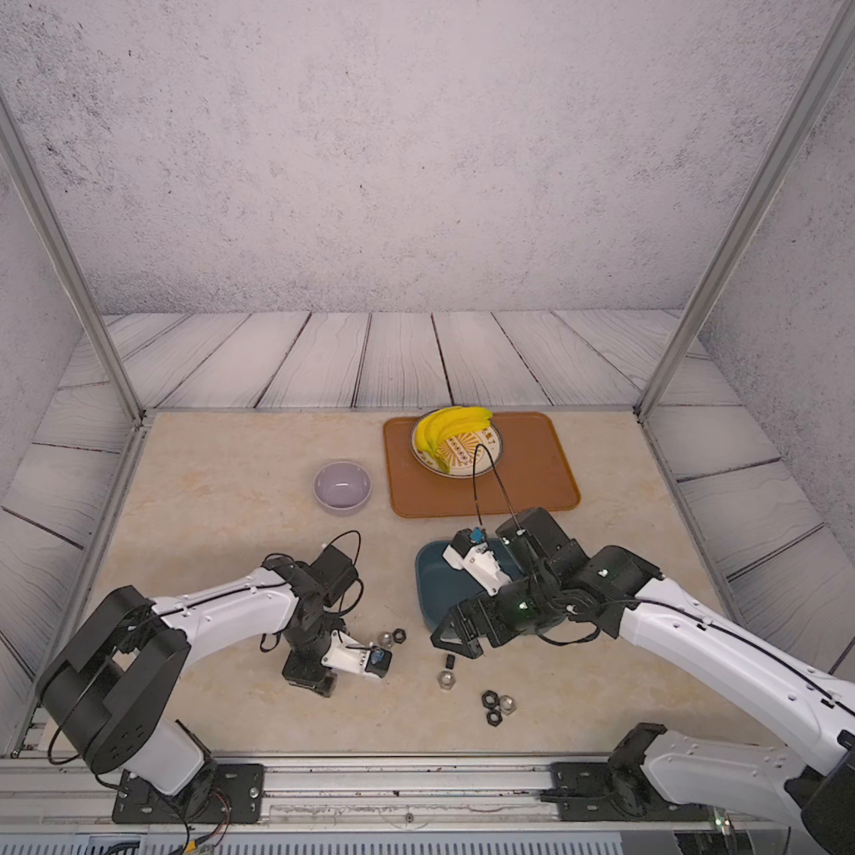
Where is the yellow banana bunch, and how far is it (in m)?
(433, 427), 1.117 m
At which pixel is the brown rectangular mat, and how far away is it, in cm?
(535, 461), 112.2 cm
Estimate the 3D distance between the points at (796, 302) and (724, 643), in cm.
64.2
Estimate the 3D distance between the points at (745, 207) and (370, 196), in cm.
62.7
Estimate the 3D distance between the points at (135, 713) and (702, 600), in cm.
92.9
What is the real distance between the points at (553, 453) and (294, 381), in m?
0.586
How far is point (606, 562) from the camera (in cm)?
56.4
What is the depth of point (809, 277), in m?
0.814
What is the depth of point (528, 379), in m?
1.211
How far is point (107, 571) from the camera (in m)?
0.978
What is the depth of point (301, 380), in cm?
120.7
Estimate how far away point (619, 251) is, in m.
0.979
